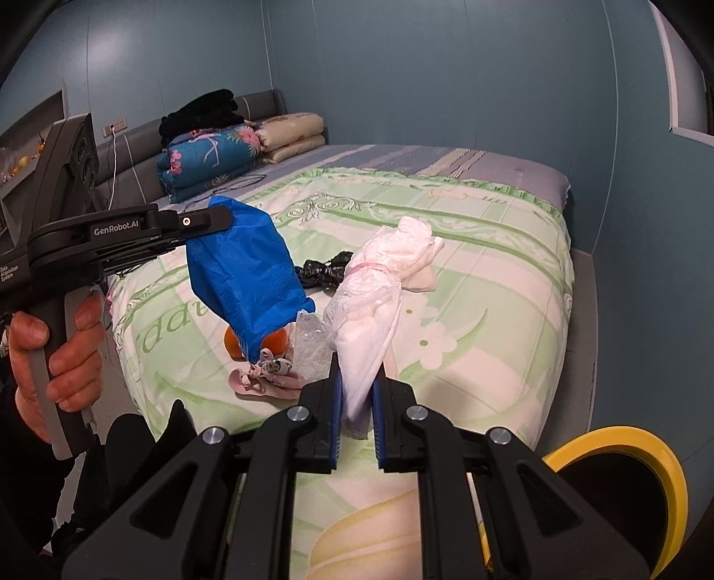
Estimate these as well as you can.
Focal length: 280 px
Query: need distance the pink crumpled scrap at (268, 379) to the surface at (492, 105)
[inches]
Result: 66.4 inches
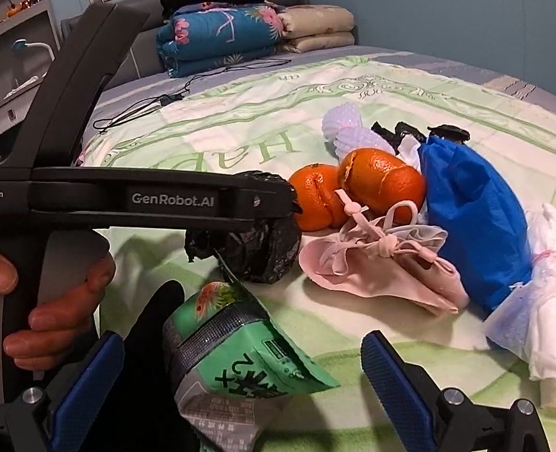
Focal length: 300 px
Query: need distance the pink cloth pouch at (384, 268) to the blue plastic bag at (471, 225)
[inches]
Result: 2.0 inches
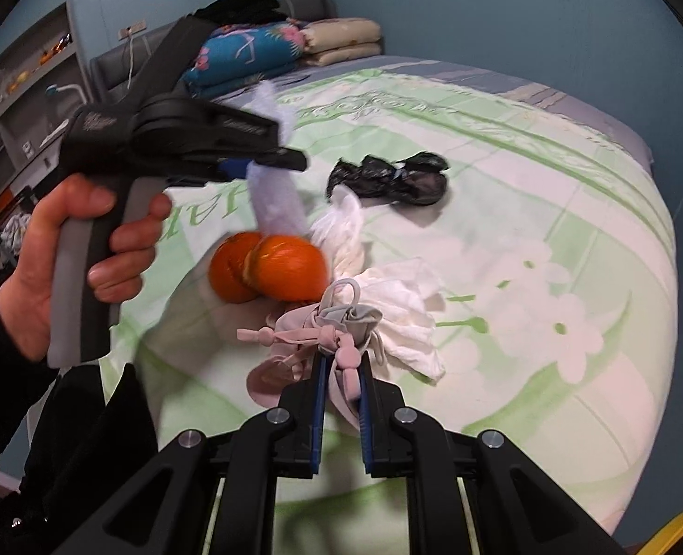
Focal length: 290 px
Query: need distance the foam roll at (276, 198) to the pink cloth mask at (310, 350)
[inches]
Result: 4.7 inches
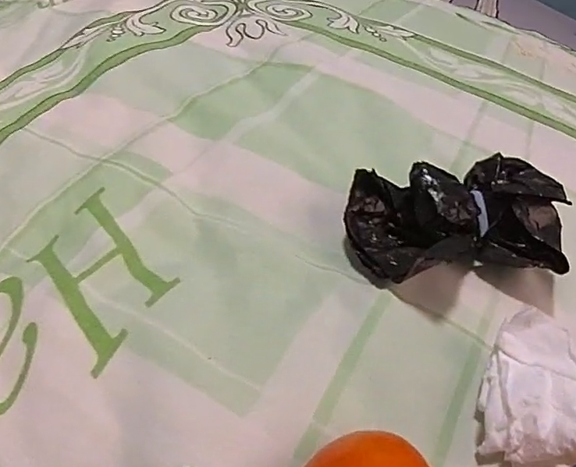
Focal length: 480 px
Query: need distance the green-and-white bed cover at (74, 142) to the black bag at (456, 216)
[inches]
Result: 8.4 inches
